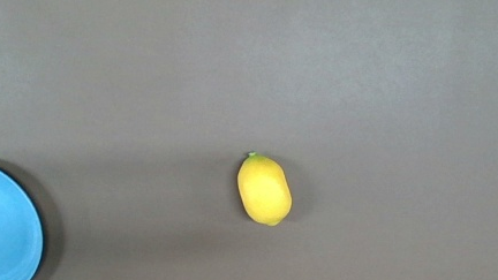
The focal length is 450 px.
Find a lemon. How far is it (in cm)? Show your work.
Position in the image: (262, 180)
Opposite edges: (253, 153), (274, 224)
Size in the image = sqrt((274 - 253)^2 + (224 - 153)^2) = 74 px
Actual size ≈ 9.2 cm
Distance = focal length * actual size / size in the image = 450 * 9.2 / 74 = 55.9 cm
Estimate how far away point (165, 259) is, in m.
0.605
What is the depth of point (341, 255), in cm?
60.2
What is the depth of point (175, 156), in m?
0.573
